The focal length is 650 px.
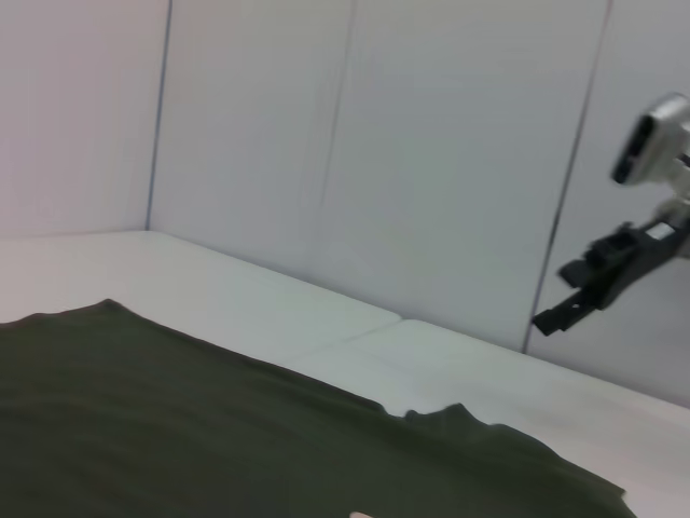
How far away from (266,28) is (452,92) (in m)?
0.332

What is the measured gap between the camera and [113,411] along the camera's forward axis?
560mm

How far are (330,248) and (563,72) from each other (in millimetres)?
423

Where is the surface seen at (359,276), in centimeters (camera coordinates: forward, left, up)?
(102.7, -3.4, -2.2)

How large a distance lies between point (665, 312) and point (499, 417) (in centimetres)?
28.3

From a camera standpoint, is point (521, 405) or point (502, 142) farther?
point (502, 142)

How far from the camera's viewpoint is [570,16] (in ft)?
2.696

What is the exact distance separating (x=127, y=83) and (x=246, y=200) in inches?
10.78

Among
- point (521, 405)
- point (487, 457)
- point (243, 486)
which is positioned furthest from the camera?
point (521, 405)

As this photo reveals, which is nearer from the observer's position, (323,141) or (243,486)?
(243,486)

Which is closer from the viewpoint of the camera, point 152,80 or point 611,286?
point 611,286

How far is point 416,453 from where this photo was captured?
0.571 meters

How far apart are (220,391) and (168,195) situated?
653 mm

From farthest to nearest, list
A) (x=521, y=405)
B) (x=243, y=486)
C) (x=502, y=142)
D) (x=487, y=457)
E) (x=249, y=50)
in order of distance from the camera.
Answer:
(x=249, y=50) > (x=502, y=142) > (x=521, y=405) > (x=487, y=457) > (x=243, y=486)

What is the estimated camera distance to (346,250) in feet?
3.385

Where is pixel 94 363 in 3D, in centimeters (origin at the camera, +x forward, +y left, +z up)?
(64.1, 23.6, -9.7)

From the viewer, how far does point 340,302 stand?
99.0 centimetres

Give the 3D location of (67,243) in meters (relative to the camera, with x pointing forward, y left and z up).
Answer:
(1.053, 0.430, 0.031)

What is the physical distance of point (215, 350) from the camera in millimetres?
719

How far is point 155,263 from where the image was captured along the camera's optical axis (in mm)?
1025

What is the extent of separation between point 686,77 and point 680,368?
0.348m

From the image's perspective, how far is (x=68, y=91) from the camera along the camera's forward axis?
1023 millimetres

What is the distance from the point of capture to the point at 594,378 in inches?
33.69
